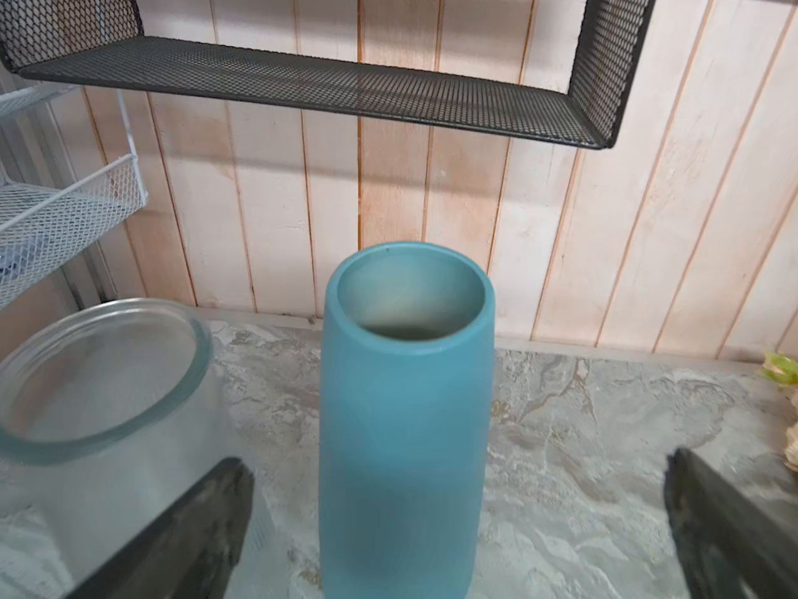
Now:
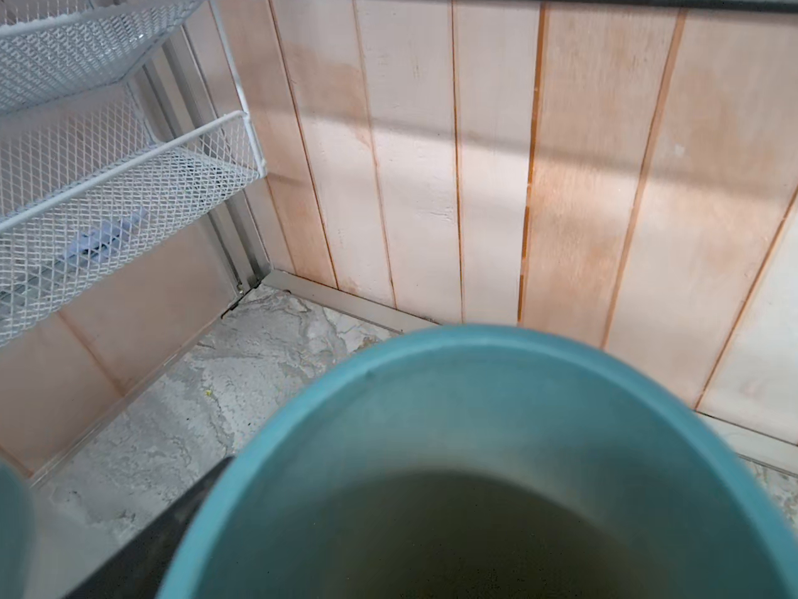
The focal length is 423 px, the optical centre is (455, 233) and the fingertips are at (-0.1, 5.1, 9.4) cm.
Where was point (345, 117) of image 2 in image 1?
[211, 157]
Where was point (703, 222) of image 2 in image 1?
[461, 213]
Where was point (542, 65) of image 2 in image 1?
[361, 125]
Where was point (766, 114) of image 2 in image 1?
[480, 153]
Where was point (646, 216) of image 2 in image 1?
[432, 213]
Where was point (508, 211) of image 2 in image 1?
[346, 219]
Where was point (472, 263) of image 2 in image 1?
[321, 262]
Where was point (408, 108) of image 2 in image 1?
[267, 150]
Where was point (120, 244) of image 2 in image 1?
[27, 264]
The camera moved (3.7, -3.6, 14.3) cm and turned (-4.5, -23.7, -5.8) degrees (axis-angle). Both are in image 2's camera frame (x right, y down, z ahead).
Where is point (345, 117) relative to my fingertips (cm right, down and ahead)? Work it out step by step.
Same point in image 1: (211, 157)
Lens distortion: small
With the camera's turn undone = (211, 157) rotated by (4.5, 23.7, 5.8) degrees = (415, 120)
Disparity in x = 415 - 345 = 70 px
Pixels from centre = 415 - 455 = -40 px
Depth = (focal length × move right - pixels from centre × move ahead) / disparity = (423 × 3.7 - (-40) × 14.3) / 70 = (1565.1 - (-572)) / 70 = 2137.1 / 70 = 30.5 cm
Right of the camera ≈ -7.9 cm
Down from the camera ≈ -7.9 cm
Offset = (right, down, depth) - fingertips = (-7.9, -7.9, 30.5) - (-0.1, 5.1, 9.4) = (-7.8, -13.0, 21.1) cm
Is that point where the fingertips would close? no
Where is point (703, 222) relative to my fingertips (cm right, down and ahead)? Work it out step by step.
Same point in image 1: (461, 213)
Lens distortion: small
With the camera's turn undone = (461, 213) rotated by (4.5, 23.7, 5.8) degrees = (653, 186)
Disparity in x = 653 - 703 = -50 px
Pixels from centre = 653 - 455 = 198 px
Depth = (focal length × move right - pixels from centre × move ahead) / disparity = (423 × 3.7 - 198 × 14.3) / (-50) = (1565.1 - 2831.4) / (-50) = -1266.3 / (-50) = 25.3 cm
Right of the camera = (x - centre x) × depth / focal length = (703 - 455) × 25.3 / 423 = 14.8 cm
Down from the camera = (y - centre y) × depth / focal length = (222 - 233) × 25.3 / 423 = -0.7 cm
Offset = (right, down, depth) - fingertips = (14.8, -0.7, 25.3) - (-0.1, 5.1, 9.4) = (14.9, -5.8, 15.9) cm
Is that point where the fingertips would close? no
